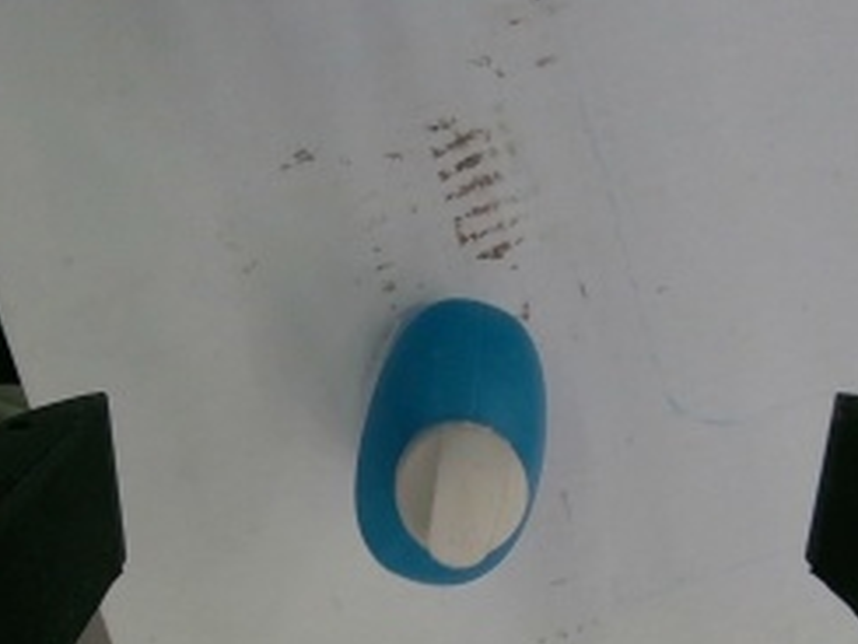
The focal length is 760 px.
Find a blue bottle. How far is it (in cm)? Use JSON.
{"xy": [450, 421], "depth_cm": 19.2}
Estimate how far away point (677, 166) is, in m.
0.37
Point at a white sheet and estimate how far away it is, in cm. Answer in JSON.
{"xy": [232, 208], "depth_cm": 36.6}
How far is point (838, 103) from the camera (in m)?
0.37
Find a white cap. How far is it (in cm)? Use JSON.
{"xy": [460, 495], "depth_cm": 18.3}
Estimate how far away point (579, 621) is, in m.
0.39
